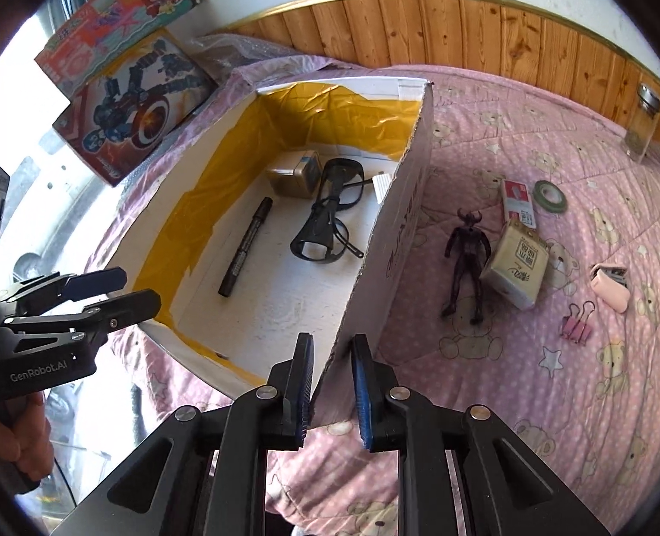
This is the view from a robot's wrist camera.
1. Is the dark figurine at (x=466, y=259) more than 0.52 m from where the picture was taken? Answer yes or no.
no
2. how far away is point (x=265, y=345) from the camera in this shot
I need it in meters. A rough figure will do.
0.24 m
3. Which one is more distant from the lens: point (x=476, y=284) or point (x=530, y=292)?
point (x=476, y=284)
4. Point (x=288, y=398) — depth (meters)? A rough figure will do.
0.07 m
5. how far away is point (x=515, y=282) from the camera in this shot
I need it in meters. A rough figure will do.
0.18 m
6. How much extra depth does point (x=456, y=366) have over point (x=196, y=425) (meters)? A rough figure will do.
0.13 m
